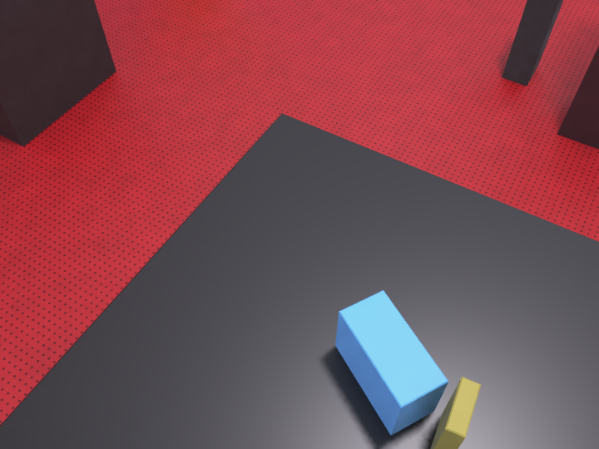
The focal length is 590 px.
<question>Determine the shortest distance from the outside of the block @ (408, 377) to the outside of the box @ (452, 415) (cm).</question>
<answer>0.5</answer>
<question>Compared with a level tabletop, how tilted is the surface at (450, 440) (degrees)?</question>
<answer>90</answer>
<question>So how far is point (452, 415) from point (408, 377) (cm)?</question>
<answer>3.5</answer>
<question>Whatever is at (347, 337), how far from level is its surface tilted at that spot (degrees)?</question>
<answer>90</answer>
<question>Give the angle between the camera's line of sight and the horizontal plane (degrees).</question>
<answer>53</answer>
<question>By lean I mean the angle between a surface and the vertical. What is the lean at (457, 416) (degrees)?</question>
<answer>90</answer>
